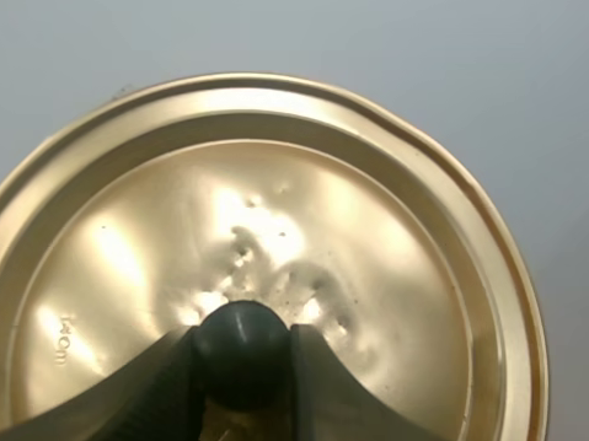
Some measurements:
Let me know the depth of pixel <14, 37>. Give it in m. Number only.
0.29
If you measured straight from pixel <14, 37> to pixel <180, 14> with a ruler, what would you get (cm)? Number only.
10
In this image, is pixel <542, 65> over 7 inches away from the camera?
yes
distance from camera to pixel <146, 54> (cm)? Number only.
31
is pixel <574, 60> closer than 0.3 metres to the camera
no
